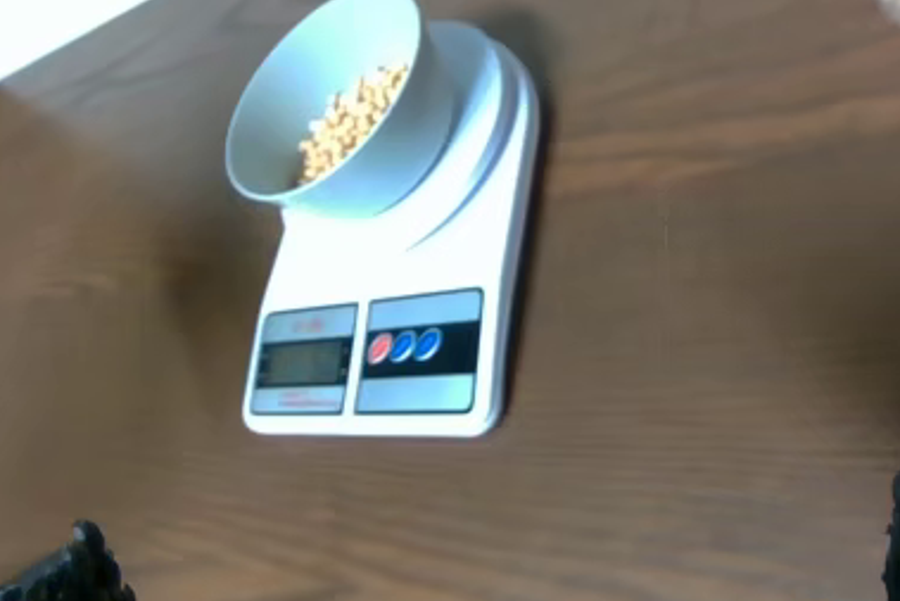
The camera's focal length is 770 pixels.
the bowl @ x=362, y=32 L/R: left
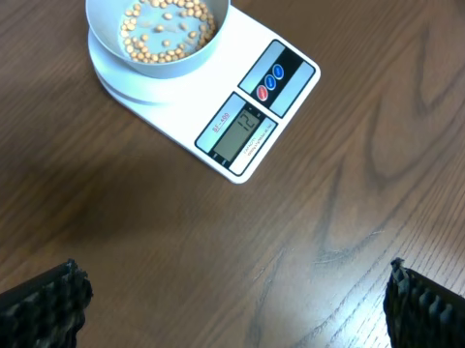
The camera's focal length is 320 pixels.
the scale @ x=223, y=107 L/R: left
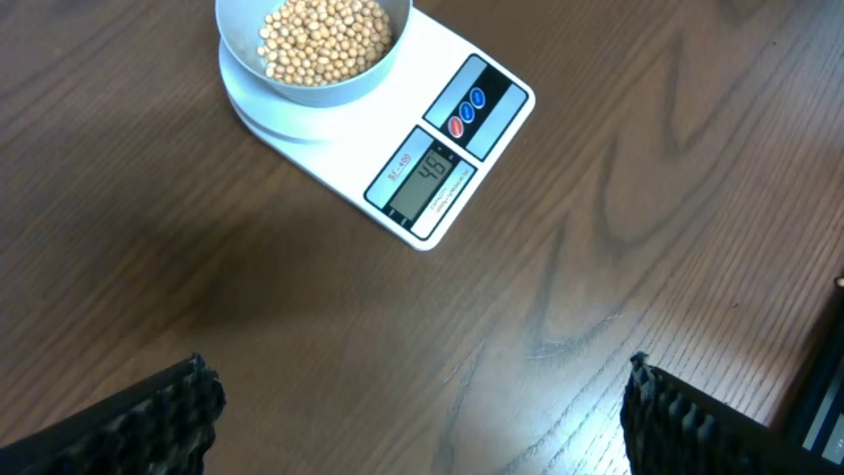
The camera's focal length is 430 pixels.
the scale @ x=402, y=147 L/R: left
